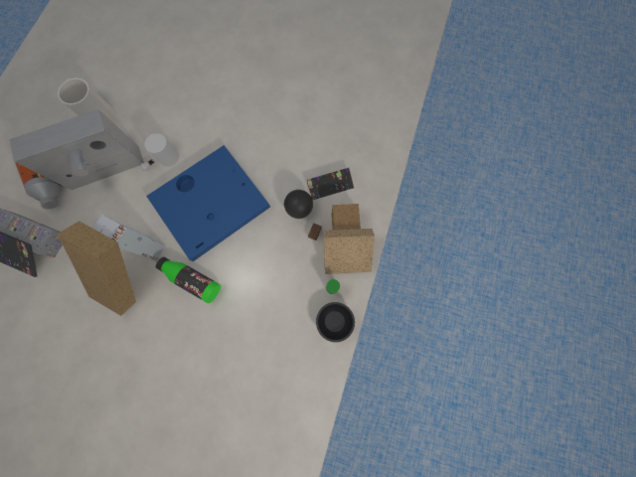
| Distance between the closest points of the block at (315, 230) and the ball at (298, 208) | 2.1 centimeters |
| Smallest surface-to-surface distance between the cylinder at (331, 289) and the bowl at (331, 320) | 1.8 centimeters |
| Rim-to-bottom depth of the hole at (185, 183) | 2.1 centimeters |
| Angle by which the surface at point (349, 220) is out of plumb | 90° |
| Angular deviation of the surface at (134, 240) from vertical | 0° |
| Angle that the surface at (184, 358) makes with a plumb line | 90° |
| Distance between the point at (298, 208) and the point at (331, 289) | 18.9 centimeters |
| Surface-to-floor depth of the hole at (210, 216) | 0.9 centimeters |
